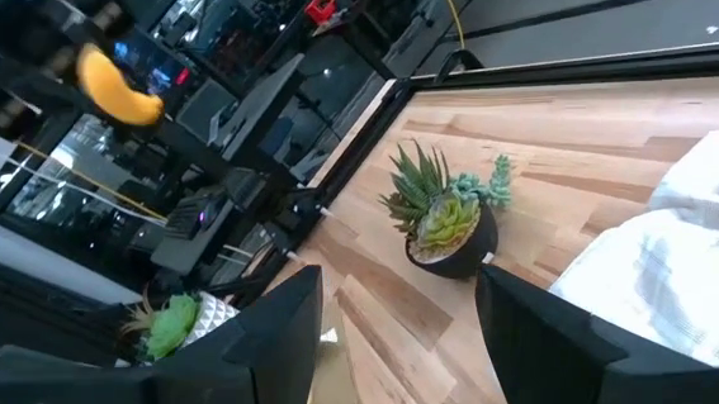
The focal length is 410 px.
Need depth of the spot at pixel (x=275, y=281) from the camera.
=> Depth: 79.7cm.
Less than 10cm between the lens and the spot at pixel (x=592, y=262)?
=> no
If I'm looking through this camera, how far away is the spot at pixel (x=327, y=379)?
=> Approximately 50.4cm.
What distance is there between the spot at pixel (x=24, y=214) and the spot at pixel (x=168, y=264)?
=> The distance is about 265.3cm.
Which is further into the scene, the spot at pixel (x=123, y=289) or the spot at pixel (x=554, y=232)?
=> I'd go with the spot at pixel (x=123, y=289).
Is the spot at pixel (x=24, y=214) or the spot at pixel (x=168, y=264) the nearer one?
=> That would be the spot at pixel (x=168, y=264).
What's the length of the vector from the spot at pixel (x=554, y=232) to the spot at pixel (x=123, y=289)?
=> Approximately 365.9cm.
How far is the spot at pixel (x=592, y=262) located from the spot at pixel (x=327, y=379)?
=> They're about 33.7cm apart.
